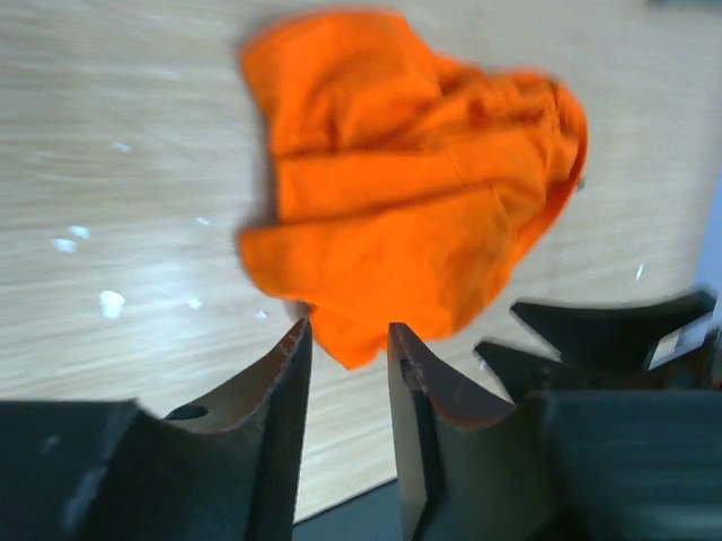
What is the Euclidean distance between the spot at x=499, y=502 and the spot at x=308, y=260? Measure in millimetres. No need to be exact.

It's about 235 mm.

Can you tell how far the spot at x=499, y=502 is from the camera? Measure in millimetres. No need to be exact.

Somewhere near 44 mm.

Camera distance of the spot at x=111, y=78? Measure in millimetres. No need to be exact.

Around 229 mm.

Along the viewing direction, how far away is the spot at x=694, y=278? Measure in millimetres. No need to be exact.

Depth: 658 mm.

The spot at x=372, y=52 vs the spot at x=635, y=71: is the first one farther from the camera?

no

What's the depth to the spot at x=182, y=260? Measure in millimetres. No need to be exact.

Roughly 272 mm from the viewpoint.

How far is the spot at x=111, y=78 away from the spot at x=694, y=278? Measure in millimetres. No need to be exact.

It's about 771 mm.

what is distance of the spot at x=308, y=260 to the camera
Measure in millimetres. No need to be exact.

I'd say 272 mm.

